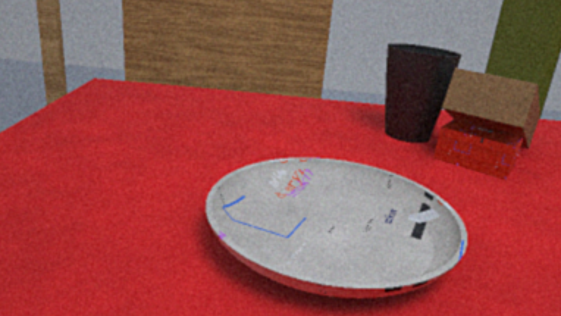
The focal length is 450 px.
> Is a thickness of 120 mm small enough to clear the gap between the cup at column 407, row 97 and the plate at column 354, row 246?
Yes
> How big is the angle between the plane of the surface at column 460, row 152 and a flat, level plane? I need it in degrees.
90
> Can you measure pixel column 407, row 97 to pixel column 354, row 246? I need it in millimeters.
282
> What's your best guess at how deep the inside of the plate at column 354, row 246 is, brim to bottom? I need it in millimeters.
19
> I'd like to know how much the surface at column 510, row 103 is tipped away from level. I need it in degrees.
68
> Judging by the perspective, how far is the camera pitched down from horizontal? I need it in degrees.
22
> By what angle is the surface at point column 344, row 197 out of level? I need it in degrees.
0
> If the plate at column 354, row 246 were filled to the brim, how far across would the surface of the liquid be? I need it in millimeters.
182
